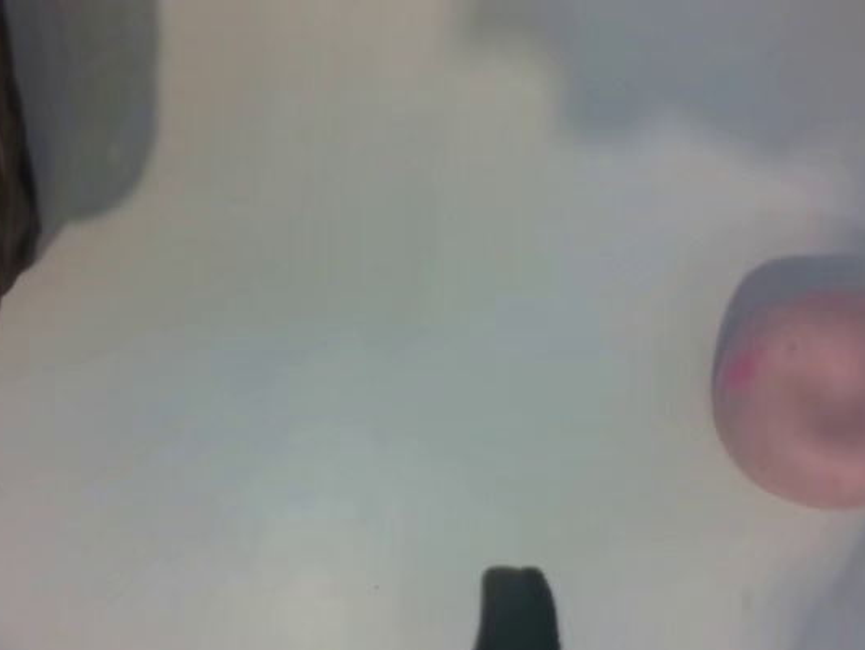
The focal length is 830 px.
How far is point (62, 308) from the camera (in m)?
0.234
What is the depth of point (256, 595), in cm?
23.4
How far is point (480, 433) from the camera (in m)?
0.228
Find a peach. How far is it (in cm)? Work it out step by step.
Position in the image: (817, 388)
Endpoints: (811, 294), (811, 504)
Apparent size = 504 - 294 = 210 px
True size ≈ 5.2 cm
Depth = focal length * true size / apparent size = 830 * 5.2 / 210 = 20.6 cm
